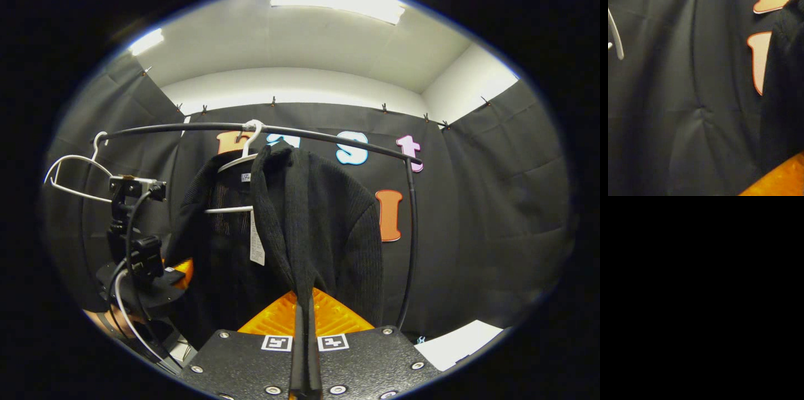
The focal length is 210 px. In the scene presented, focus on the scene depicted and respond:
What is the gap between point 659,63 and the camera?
2.763 ft

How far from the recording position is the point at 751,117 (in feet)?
2.833

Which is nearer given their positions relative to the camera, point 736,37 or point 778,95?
point 778,95

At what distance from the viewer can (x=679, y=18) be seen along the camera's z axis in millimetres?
937

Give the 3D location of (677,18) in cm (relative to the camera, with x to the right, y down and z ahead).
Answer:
(-16.8, -39.0, 92.5)

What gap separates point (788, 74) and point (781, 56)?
2.0 cm

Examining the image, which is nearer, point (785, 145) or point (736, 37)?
point (785, 145)

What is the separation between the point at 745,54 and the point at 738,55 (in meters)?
0.035

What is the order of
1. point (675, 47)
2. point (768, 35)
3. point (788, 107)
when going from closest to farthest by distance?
point (788, 107)
point (768, 35)
point (675, 47)

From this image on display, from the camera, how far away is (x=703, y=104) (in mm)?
952

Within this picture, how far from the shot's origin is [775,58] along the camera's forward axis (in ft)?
0.527

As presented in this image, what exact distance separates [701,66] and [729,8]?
33.7cm

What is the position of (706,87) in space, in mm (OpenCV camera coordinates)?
(4, -51, 947)

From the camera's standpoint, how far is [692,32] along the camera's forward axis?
39.00 inches

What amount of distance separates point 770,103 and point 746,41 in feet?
2.399

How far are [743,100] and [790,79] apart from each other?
749 millimetres

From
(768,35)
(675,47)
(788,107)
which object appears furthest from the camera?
(675,47)

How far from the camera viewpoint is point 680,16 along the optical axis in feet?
3.086

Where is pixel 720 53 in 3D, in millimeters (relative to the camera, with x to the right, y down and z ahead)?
(65, -226, 934)

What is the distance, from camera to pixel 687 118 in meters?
0.907

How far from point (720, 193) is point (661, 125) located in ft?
1.360

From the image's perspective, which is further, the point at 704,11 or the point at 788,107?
the point at 704,11

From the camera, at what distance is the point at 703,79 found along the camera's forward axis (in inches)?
37.53
